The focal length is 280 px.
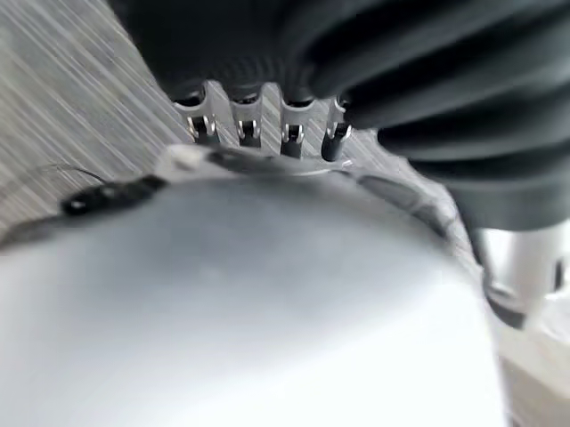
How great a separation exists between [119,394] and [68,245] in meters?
0.046

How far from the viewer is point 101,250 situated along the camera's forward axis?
8.5cm

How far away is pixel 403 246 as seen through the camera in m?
0.094

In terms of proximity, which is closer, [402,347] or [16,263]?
[402,347]

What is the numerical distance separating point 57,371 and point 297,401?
0.246 ft

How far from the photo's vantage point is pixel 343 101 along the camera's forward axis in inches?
2.45

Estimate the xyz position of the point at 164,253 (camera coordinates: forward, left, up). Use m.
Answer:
(0.082, 0.037, -0.007)

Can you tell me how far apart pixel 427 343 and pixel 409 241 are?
1.31 inches

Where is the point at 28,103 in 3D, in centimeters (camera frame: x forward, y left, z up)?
(60.1, 56.9, 27.5)

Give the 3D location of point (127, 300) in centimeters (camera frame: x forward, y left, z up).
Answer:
(8.5, 5.0, -2.1)

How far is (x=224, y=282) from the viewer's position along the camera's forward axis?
0.247ft

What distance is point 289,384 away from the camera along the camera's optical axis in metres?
0.062

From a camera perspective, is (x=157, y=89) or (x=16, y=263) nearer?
(x=16, y=263)

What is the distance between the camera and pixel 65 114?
604mm

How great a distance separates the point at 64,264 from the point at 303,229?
71 mm

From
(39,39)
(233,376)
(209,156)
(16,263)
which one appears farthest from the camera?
(39,39)

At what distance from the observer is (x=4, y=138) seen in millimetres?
610

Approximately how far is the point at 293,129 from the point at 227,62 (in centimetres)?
10.5

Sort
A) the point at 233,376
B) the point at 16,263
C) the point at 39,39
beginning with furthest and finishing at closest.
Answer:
the point at 39,39 > the point at 16,263 > the point at 233,376

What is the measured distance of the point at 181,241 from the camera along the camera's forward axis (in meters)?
0.084

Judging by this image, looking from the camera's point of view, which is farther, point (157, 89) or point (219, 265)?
point (157, 89)

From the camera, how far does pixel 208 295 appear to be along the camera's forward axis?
0.073 m

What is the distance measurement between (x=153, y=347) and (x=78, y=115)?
0.738 meters
